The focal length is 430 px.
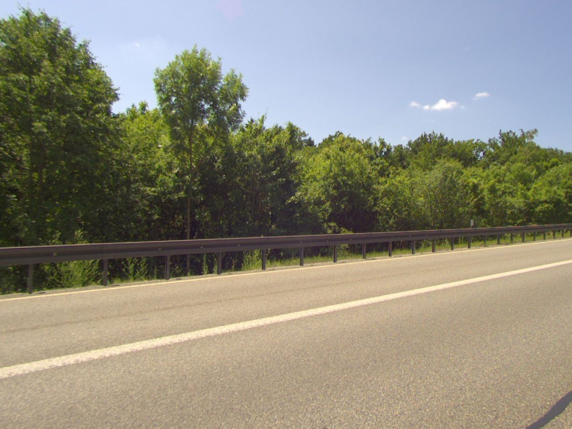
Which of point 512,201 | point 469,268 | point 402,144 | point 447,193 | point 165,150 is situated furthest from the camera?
point 402,144

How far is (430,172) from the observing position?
29176 mm

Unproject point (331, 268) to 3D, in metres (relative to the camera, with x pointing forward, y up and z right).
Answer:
(10.94, -1.30, 1.16)

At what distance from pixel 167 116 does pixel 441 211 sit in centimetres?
1902

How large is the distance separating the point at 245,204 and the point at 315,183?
11.3 ft

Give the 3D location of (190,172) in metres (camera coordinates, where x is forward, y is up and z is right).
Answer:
(21.95, 2.00, -4.78)

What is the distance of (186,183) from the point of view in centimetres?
2053

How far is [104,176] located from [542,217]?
115ft

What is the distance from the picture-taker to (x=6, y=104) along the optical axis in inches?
545

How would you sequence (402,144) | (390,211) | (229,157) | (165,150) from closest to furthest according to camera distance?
(165,150)
(229,157)
(390,211)
(402,144)

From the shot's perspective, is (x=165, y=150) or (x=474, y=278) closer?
(x=474, y=278)

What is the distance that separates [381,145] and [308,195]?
26.2ft

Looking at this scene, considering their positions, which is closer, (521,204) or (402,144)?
(521,204)

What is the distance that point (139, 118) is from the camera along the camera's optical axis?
27.3m

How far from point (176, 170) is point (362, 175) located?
1059cm

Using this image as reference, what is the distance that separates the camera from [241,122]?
67.0 ft

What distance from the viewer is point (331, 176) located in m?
21.3

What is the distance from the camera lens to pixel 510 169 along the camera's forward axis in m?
49.1

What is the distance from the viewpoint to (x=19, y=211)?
44.7 feet

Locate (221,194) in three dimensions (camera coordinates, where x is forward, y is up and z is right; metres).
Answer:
(20.93, 0.92, -3.08)

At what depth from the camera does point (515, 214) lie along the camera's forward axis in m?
35.9

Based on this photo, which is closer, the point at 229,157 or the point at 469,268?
the point at 469,268

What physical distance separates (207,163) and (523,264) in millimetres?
12890
